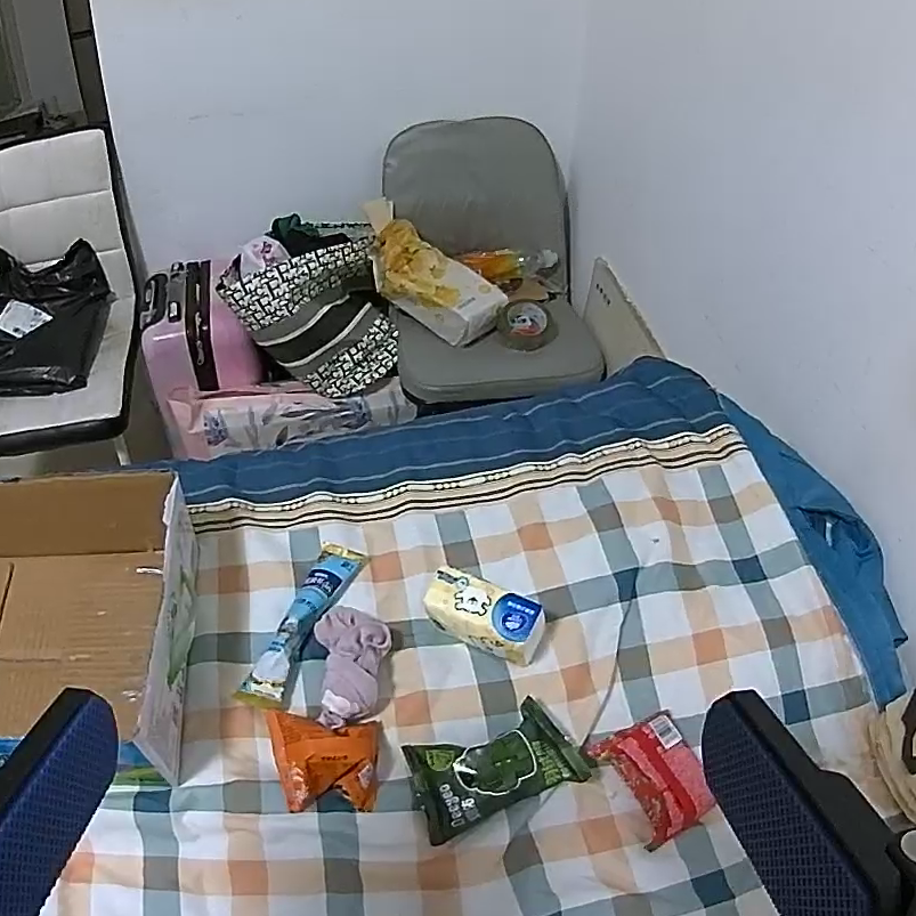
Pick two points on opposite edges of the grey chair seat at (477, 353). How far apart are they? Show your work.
Actual span ≈ 40.8 cm
Opposite edges: (400, 359), (598, 346)
Apparent span = √((598 − 400)² + (359 − 346)²) = 198 px
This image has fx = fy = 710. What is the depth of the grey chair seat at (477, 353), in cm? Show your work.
Depth = focal length × actual span / apparent span = 710 × 40.8 / 198 = 146.3 cm
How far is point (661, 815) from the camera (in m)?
0.506
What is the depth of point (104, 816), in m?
0.491
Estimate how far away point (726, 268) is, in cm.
89.8
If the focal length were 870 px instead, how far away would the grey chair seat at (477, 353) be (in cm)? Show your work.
Depth = focal length × actual span / apparent span = 870 × 40.8 / 198 = 179.3 cm
